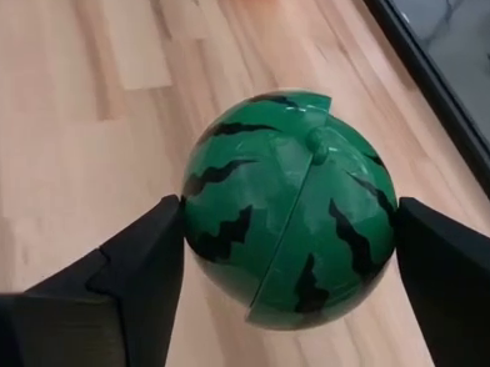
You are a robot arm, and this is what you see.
Q: 1.6 inches of clearance, enough for the striped ball? (Y/N)
A: N
